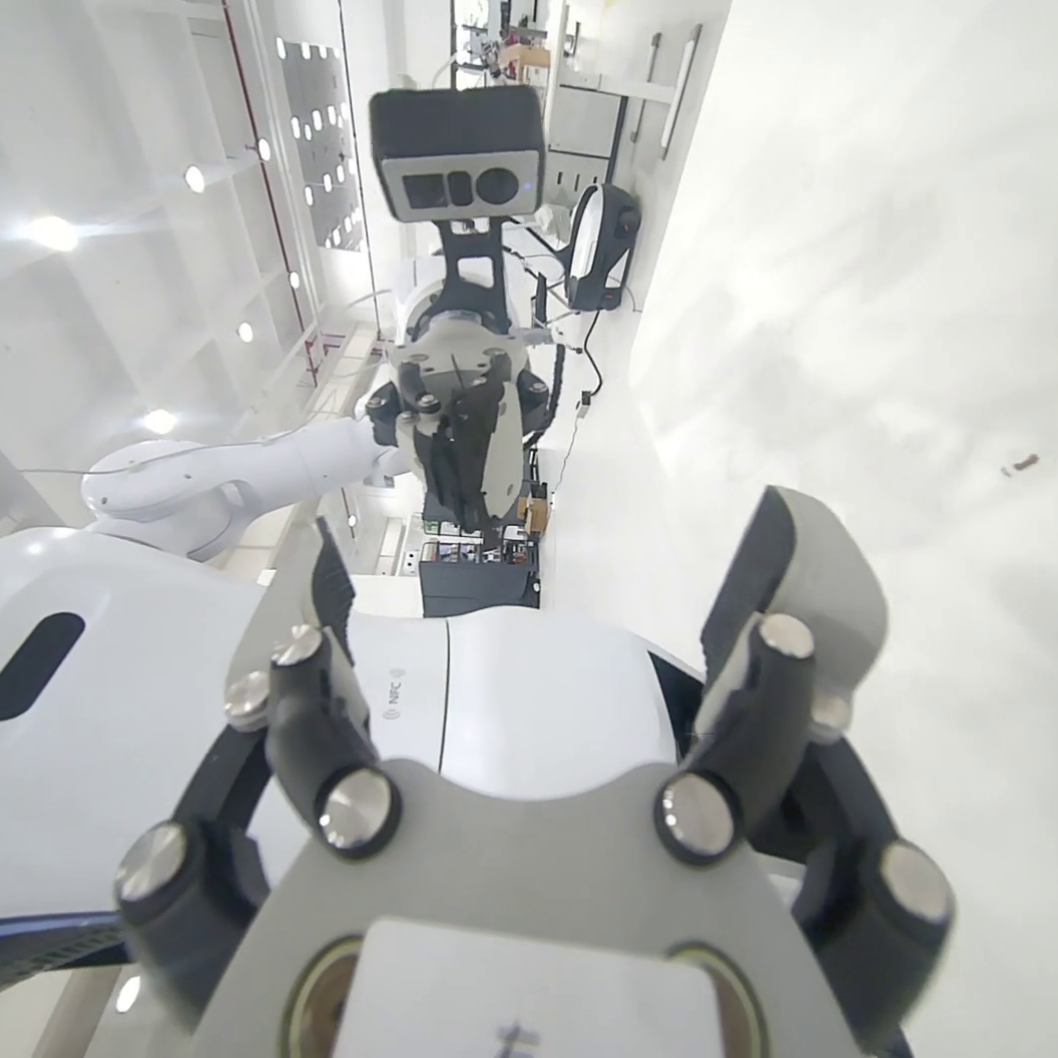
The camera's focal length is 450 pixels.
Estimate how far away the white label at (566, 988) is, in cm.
4.8
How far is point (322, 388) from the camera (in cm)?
595.4
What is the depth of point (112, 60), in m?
3.818
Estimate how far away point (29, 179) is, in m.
3.400
